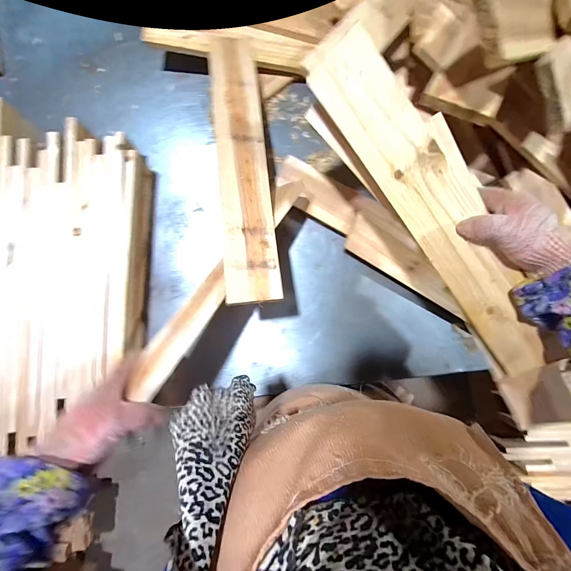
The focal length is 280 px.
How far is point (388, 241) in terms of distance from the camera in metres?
0.54

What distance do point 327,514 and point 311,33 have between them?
2.357 ft

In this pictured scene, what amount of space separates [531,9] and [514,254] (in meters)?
0.30

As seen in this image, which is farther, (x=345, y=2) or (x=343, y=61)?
(x=345, y=2)

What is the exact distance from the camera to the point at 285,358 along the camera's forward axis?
58.0 cm

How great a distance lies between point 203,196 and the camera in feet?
1.90

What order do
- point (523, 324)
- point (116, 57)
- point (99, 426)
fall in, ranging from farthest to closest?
point (116, 57) → point (523, 324) → point (99, 426)

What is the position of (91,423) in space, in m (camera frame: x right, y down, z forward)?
(-0.217, 0.155, 0.316)

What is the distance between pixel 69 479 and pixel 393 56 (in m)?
0.78

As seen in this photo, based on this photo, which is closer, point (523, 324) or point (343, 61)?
point (343, 61)

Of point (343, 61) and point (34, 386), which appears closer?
point (343, 61)

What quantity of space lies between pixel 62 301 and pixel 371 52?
1.909 feet

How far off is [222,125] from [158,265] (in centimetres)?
28.6

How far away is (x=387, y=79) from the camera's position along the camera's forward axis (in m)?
0.33

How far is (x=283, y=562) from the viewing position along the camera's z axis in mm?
144

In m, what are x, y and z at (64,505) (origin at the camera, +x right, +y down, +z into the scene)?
(-0.216, 0.215, 0.275)

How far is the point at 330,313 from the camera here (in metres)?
0.59

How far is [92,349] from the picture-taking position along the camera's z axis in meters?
0.48

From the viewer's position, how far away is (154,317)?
1.824 ft

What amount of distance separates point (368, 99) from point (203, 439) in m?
0.41

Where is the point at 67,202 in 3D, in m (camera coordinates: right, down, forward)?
(-0.367, -0.140, 0.475)

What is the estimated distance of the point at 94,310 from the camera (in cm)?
48.0

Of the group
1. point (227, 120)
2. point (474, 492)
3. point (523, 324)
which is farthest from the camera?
point (227, 120)
